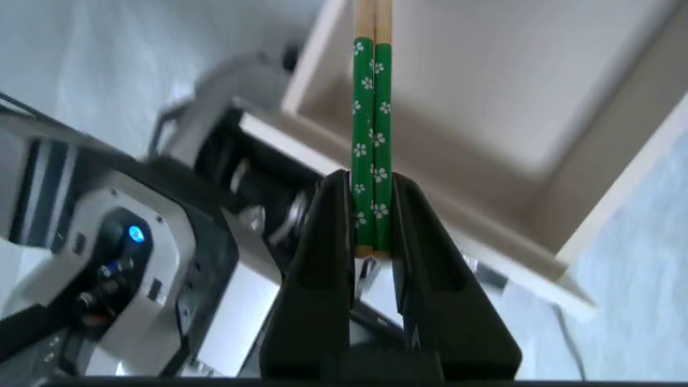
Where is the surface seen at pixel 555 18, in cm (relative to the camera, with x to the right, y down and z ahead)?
(27.1, -21.9, 44.3)

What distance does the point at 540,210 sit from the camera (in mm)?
471

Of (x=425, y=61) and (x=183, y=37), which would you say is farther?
(x=183, y=37)

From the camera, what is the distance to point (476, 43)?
0.47 meters

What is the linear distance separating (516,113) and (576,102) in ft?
0.23

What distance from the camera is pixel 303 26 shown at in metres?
0.83

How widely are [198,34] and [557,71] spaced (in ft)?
2.70

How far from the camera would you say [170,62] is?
93.4cm

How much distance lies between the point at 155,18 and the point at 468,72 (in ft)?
2.75

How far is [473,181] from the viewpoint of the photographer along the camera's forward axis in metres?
0.52

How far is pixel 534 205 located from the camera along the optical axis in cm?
49.0

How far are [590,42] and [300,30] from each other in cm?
60.8

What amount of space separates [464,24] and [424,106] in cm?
11.8

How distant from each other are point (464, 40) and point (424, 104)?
3.88 inches

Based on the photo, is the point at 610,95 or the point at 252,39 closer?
the point at 610,95

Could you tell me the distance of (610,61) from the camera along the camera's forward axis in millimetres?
427

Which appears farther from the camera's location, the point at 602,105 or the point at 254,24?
the point at 254,24

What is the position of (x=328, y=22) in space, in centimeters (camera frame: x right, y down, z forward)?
(-1.5, -17.9, 37.1)

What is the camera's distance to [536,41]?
17.66 inches

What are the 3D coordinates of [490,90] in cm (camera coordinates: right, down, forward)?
(20.3, -13.7, 47.8)

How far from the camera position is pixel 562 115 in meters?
0.46
